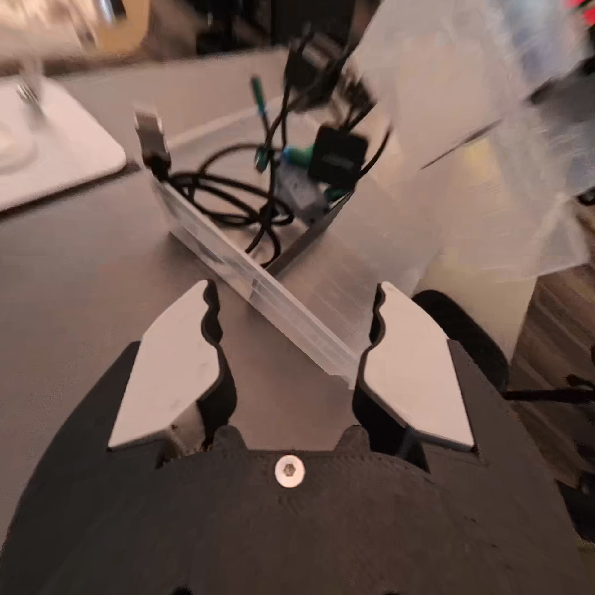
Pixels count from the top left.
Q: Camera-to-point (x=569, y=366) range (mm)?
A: Somewhere near 1555 mm.
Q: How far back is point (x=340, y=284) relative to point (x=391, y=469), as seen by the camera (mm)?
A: About 310 mm.
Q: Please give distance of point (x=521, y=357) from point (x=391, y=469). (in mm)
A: They're about 1921 mm apart.
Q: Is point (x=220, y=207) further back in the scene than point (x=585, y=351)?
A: No
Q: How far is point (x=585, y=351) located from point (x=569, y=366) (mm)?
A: Roughly 252 mm in a straight line.
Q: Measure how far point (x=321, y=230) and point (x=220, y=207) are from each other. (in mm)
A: About 144 mm, straight-line.
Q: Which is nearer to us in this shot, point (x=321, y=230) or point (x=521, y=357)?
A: Point (x=321, y=230) is nearer.
